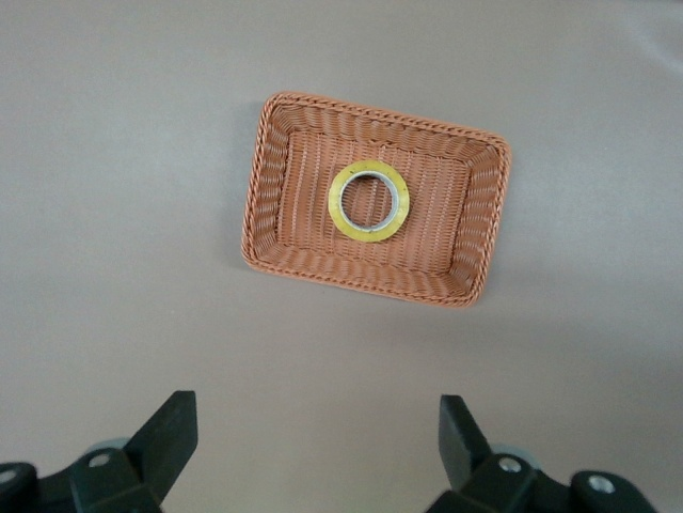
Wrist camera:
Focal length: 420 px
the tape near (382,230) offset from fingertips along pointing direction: 42.5 centimetres.
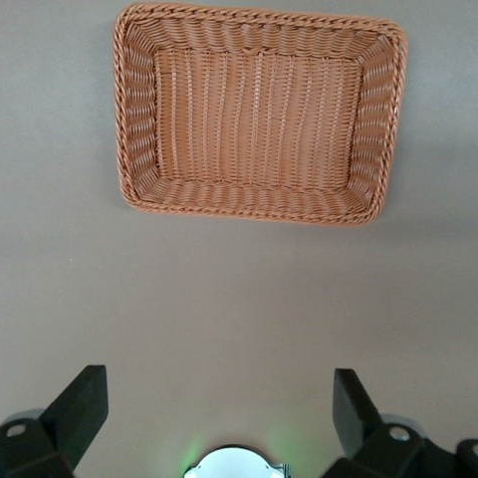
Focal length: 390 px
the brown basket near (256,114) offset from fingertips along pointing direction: 37.9 centimetres.
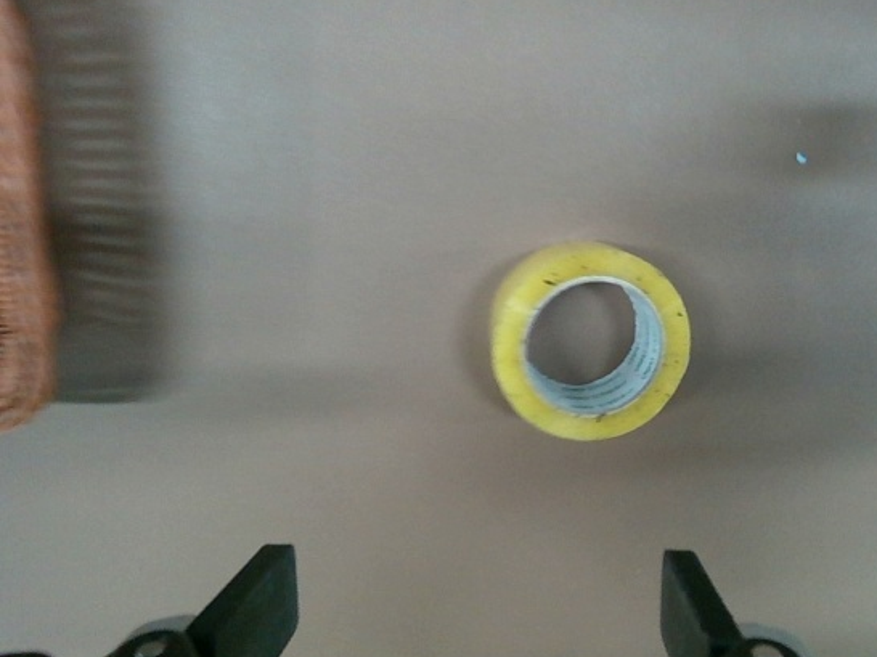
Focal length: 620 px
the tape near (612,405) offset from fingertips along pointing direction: 20.0 centimetres.
